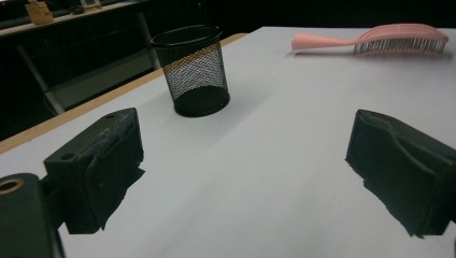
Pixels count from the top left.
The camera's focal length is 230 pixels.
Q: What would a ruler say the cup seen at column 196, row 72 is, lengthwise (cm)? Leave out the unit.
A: 12.7
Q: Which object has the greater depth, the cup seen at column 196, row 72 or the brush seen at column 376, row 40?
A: brush
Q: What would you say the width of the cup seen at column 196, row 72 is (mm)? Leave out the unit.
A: 76
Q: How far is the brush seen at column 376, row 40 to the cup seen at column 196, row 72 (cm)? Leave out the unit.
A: 31.8
